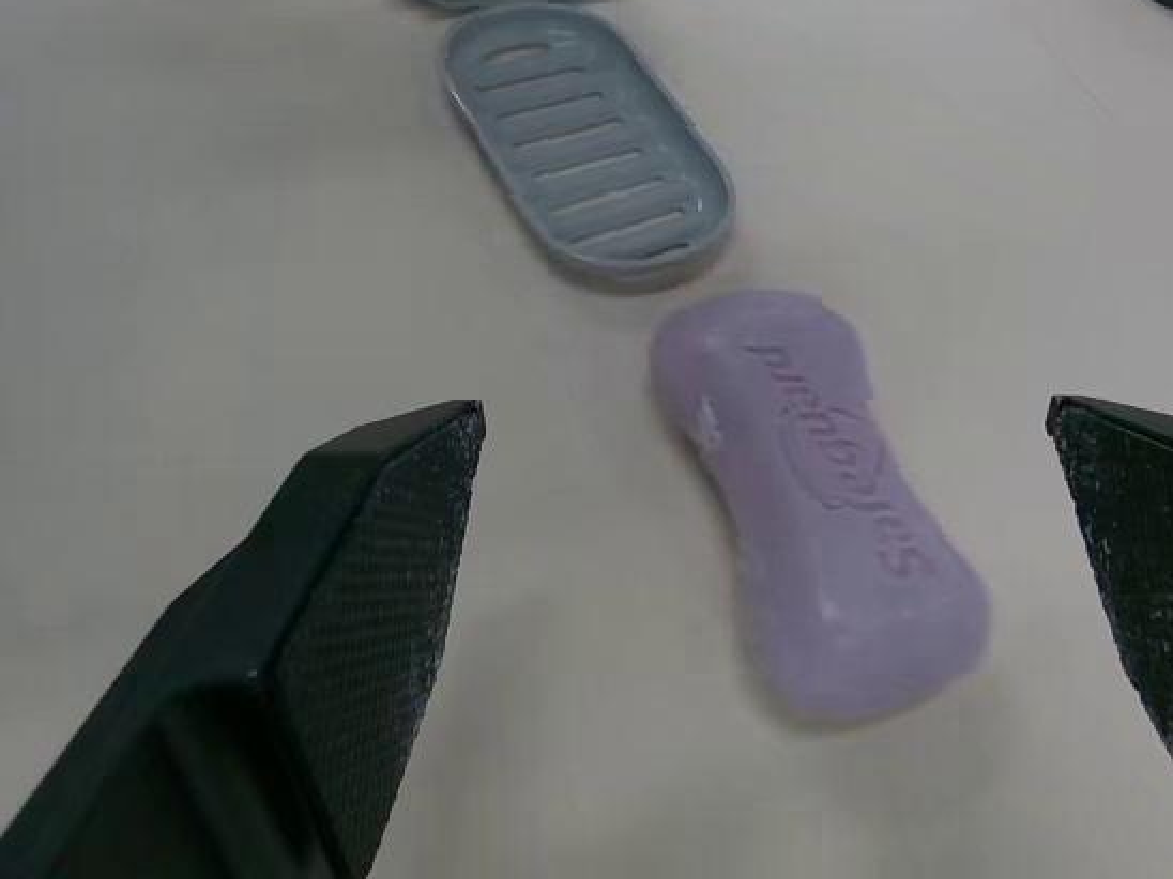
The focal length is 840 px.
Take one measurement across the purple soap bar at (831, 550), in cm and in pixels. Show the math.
Actual size ≈ 8.8 cm
Edge pixels: (708, 303), (908, 703)
Size in the image = sqrt((908 - 708)^2 + (703 - 303)^2) = 447 px
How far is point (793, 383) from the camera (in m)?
0.169
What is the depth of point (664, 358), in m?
0.180
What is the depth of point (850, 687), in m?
0.144
